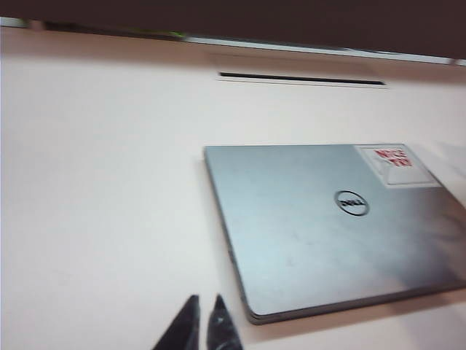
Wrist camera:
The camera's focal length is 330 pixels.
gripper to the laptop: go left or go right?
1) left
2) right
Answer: 2
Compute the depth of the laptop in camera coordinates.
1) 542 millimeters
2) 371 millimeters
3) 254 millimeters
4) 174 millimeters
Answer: 2
